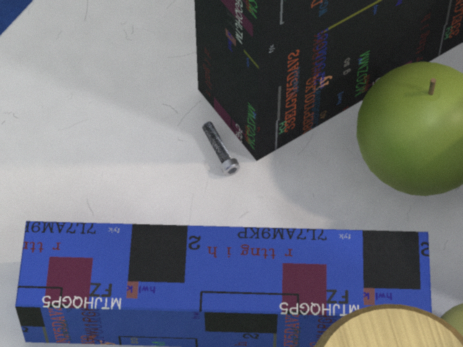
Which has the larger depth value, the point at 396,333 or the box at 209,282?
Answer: The box at 209,282.
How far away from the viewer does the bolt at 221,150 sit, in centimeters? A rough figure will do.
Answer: 72 cm.
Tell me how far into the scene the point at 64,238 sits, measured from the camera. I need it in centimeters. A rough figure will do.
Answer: 66 cm.
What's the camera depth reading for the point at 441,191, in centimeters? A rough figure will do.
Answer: 69 cm.
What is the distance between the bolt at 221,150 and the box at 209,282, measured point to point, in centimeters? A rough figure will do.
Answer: 10 cm.
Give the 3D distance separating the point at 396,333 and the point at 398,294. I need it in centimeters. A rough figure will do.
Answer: 10 cm.
